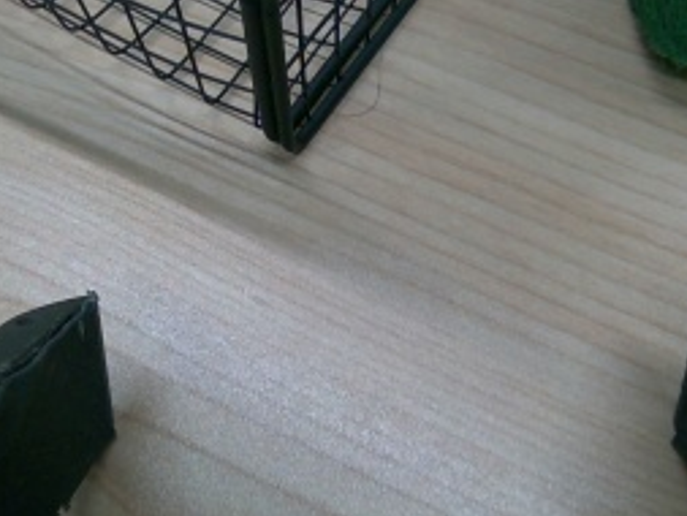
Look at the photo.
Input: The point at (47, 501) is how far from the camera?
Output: Its depth is about 6.8 centimeters.
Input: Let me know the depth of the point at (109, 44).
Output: 13.5 centimeters from the camera.
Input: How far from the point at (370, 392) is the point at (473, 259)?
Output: Approximately 3.2 centimeters.
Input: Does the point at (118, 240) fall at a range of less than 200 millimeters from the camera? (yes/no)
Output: Yes.
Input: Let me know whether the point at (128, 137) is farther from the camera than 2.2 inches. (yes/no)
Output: Yes.
